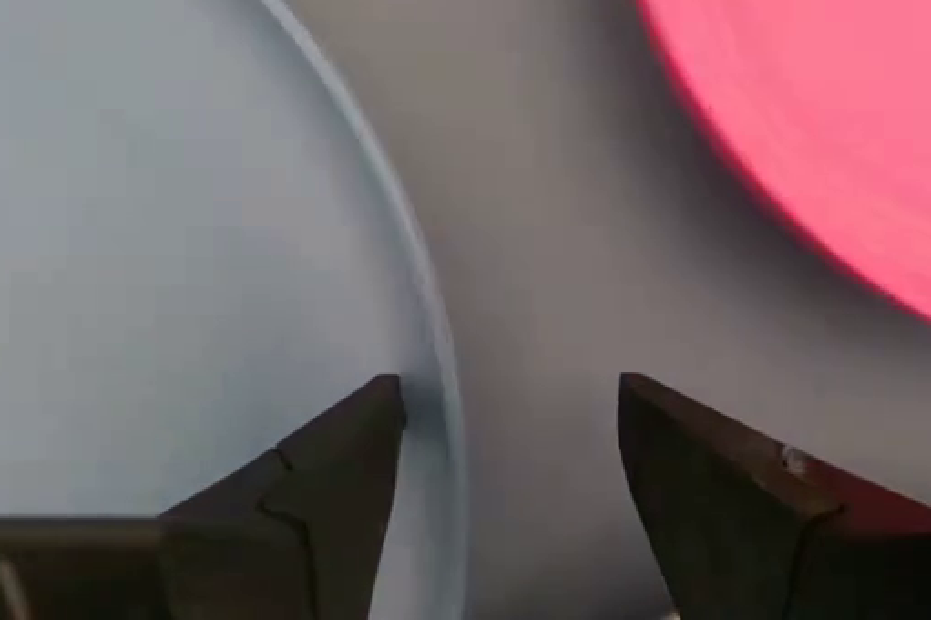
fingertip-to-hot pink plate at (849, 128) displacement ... 2.8 inches right, 1.8 inches up and 1.1 inches forward.
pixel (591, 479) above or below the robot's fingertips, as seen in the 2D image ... Below.
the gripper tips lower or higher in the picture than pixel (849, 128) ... Lower.
